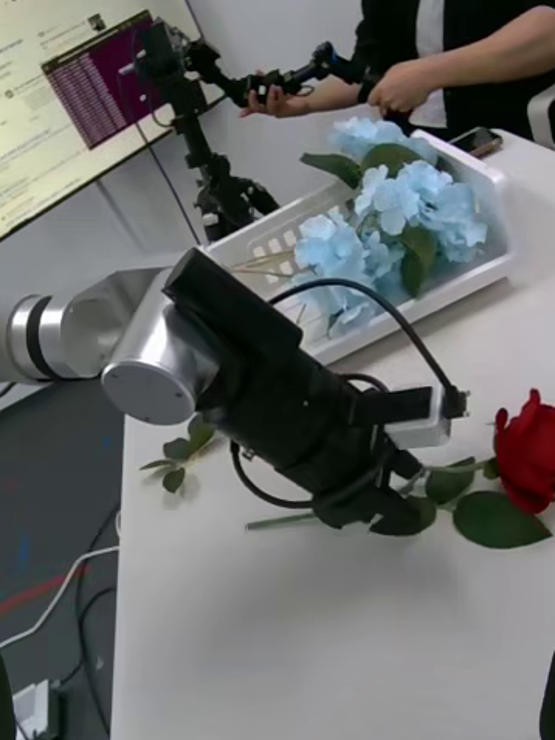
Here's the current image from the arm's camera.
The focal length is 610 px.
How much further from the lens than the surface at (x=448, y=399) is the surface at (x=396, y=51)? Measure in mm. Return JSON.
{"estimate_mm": 887}
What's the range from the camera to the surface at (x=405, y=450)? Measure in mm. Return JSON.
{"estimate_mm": 501}
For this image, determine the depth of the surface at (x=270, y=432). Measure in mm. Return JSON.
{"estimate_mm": 435}
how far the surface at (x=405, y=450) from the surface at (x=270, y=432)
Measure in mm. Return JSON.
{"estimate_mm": 129}
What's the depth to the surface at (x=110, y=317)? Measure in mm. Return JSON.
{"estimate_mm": 453}
